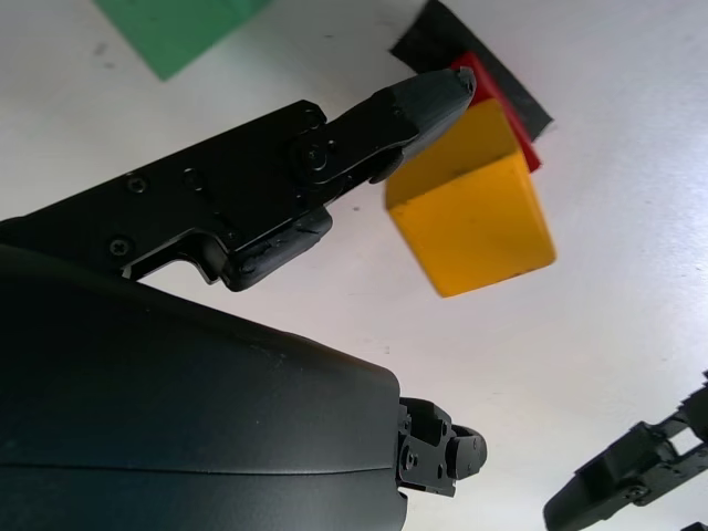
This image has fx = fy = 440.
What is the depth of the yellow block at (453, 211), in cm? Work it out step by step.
Actual size ≈ 4.4 cm
Edge pixels: (403, 235), (529, 176)
Apparent size = √((529 − 403)² + (235 − 176)²) = 139 px
Distance = focal length × actual size ÷ apparent size = 440 × 4.4 ÷ 139 = 13.9 cm
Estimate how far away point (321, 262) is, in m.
0.291
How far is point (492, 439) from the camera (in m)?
0.426
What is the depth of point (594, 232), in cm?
26.3
